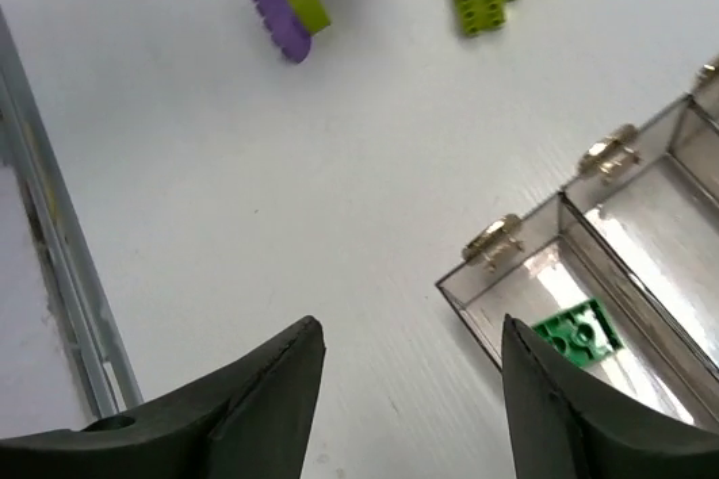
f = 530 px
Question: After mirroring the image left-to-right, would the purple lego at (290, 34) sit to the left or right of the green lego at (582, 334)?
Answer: right

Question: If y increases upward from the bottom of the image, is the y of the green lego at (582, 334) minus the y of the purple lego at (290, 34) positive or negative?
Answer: negative

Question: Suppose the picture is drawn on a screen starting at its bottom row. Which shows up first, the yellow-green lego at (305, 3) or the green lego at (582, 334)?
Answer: the green lego

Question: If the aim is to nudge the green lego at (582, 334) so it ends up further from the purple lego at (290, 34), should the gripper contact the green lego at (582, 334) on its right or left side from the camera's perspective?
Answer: left

